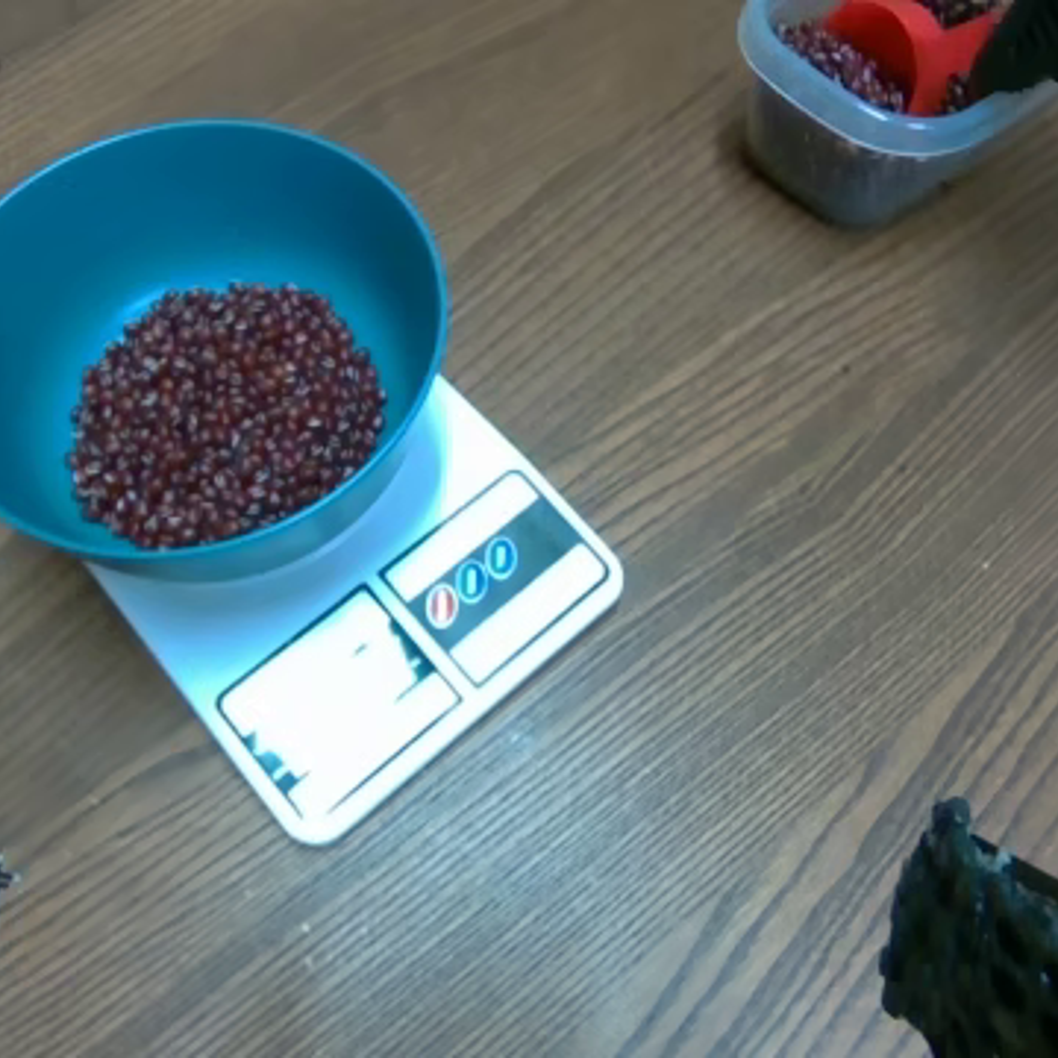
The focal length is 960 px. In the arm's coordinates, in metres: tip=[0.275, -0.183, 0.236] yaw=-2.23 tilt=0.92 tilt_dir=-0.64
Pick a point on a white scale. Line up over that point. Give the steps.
White scale: pixel (345, 656)
Spot straight below the gripper: (463, 966)
Offset right in the picture ≈ -0.043 m
Offset up in the picture ≈ 0.100 m
Picture right, in the arm's axes = (cos(yaw), sin(yaw)) = (cos(-2.23), sin(-2.23)) = (-0.612, -0.790)
Picture up, in the arm's axes = (-sin(yaw), cos(yaw)) = (0.790, -0.612)
Move = offset right × picture right + offset up × picture up = -0.043 × (-0.612, -0.790) + 0.100 × (0.790, -0.612) = (0.105, -0.027) m
Target = tip + move = (0.275, -0.183) + (0.105, -0.027) = (0.380, -0.210) m
Length of the move = √(0.105² + (-0.027)²) = 0.108 m
Already lined up (within 0.02 m)? 0.108 ≥ 0.02, so no
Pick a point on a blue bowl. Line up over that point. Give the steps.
Blue bowl: pixel (201, 204)
Spot straight below the gripper: (463, 966)
Offset right in the picture ≈ -0.099 m
Offset up in the picture ≈ 0.257 m
Picture right, in the arm's axes = (cos(yaw), sin(yaw)) = (cos(-2.23), sin(-2.23)) = (-0.612, -0.790)
Picture up, in the arm's axes = (-sin(yaw), cos(yaw)) = (0.790, -0.612)
Move = offset right × picture right + offset up × picture up = -0.099 × (-0.612, -0.790) + 0.257 × (0.790, -0.612) = (0.264, -0.079) m
Target = tip + move = (0.275, -0.183) + (0.264, -0.079) = (0.539, -0.262) m
Length of the move = √(0.264² + (-0.079)²) = 0.276 m
Already lined up (within 0.02 m)? 0.276 ≥ 0.02, so no
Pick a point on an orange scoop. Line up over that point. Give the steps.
Orange scoop: pixel (900, 48)
Spot straight below the gripper: (463, 966)
Offset right in the picture ≈ 0.182 m
Offset up in the picture ≈ 0.347 m
Picture right, in the arm's axes = (cos(yaw), sin(yaw)) = (cos(-2.23), sin(-2.23)) = (-0.612, -0.790)
Picture up, in the arm's axes = (-sin(yaw), cos(yaw)) = (0.790, -0.612)
Move = offset right × picture right + offset up × picture up = 0.182 × (-0.612, -0.790) + 0.347 × (0.790, -0.612) = (0.163, -0.356) m
Target = tip + move = (0.275, -0.183) + (0.163, -0.356) = (0.438, -0.539) m
Length of the move = √(0.163² + (-0.356)²) = 0.392 m
Already lined up (within 0.02 m)? 0.392 ≥ 0.02, so no
